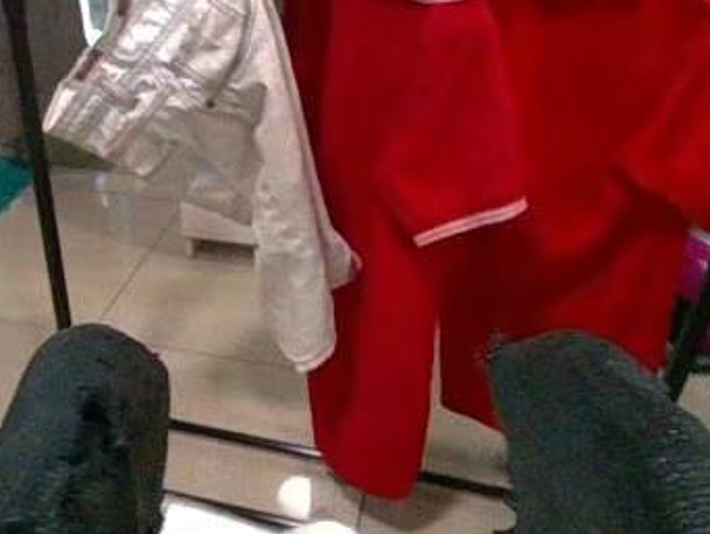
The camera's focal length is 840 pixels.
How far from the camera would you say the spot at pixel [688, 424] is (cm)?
7.7
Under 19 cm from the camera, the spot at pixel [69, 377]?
Yes
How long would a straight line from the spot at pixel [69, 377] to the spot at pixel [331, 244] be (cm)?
73.8
